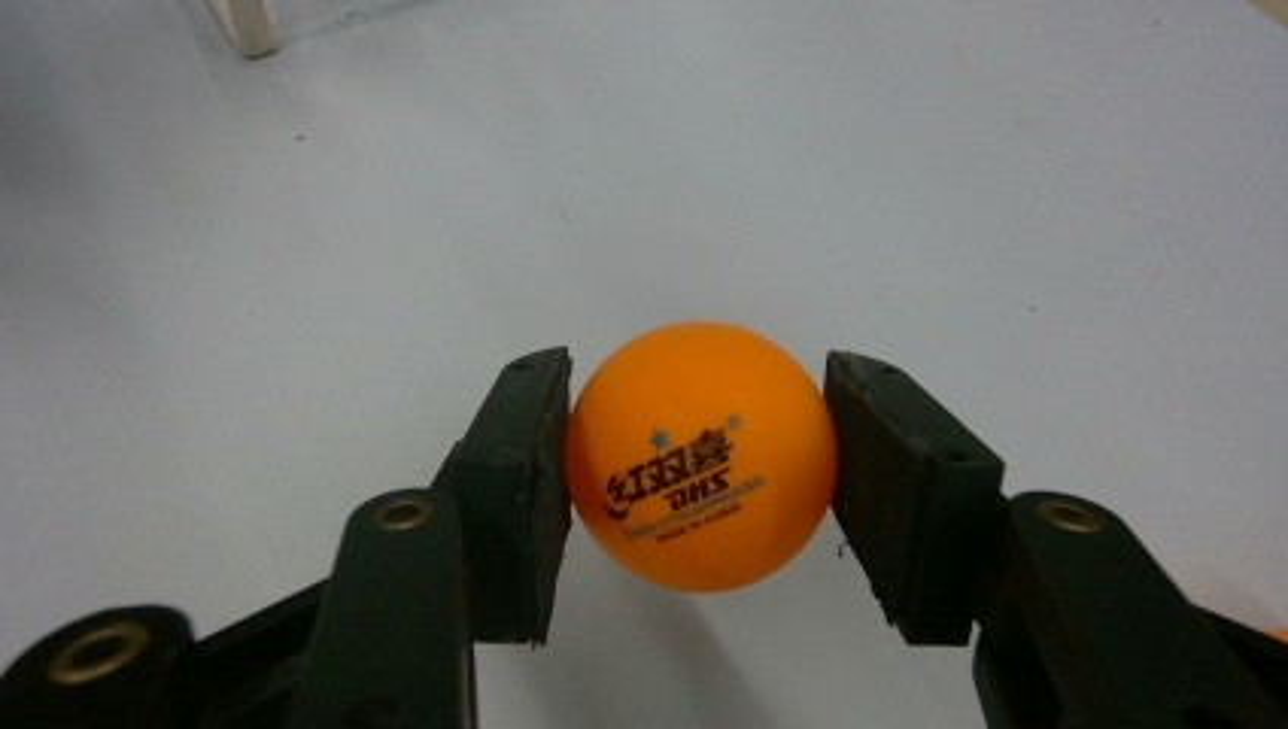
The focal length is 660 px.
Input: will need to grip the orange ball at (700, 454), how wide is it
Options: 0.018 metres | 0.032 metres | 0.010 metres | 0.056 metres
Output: 0.032 metres
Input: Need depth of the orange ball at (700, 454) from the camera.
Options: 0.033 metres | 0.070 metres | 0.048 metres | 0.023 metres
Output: 0.070 metres
